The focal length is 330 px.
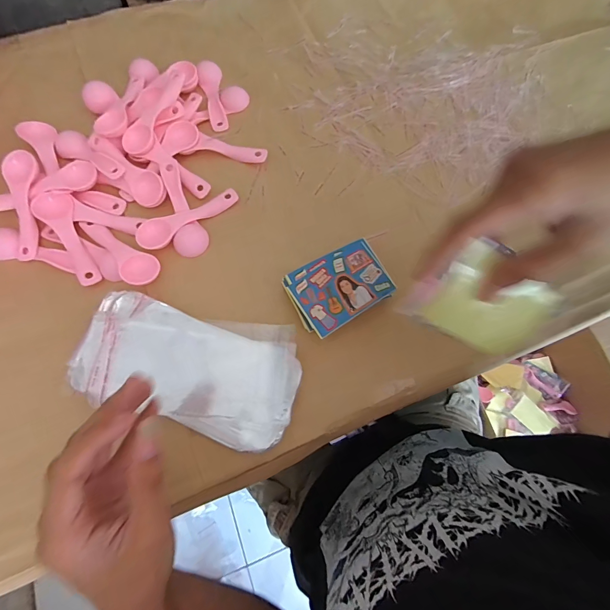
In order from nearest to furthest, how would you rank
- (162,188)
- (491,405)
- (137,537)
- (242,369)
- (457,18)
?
(137,537)
(242,369)
(162,188)
(457,18)
(491,405)

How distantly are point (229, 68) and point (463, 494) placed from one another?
0.564 metres

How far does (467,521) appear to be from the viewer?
0.856 feet

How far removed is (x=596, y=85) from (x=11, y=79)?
2.467 feet

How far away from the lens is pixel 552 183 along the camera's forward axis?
0.158 meters

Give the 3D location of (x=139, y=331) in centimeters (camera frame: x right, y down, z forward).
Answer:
(-15.6, 2.4, 31.3)

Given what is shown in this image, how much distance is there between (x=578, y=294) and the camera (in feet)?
1.297

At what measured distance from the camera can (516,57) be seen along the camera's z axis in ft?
1.417

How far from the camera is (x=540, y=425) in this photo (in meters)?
0.798

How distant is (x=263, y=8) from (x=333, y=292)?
451mm

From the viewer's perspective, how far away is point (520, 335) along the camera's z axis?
0.251 meters

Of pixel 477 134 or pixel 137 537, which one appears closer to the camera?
pixel 137 537

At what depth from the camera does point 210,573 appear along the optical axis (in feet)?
3.345

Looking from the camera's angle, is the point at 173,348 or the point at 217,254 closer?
the point at 173,348

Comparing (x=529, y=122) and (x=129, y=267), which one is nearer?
(x=129, y=267)

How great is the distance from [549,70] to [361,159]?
0.303 metres

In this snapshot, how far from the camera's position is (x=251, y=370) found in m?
0.303

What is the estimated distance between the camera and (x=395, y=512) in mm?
321

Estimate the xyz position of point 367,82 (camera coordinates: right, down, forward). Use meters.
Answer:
(0.082, -0.289, 0.411)

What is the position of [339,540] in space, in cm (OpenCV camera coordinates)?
(3.8, 25.6, 36.0)

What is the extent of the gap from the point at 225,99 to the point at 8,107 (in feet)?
0.853

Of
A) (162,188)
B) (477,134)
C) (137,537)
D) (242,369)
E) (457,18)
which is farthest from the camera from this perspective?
(457,18)

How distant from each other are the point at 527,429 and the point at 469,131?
2.444ft
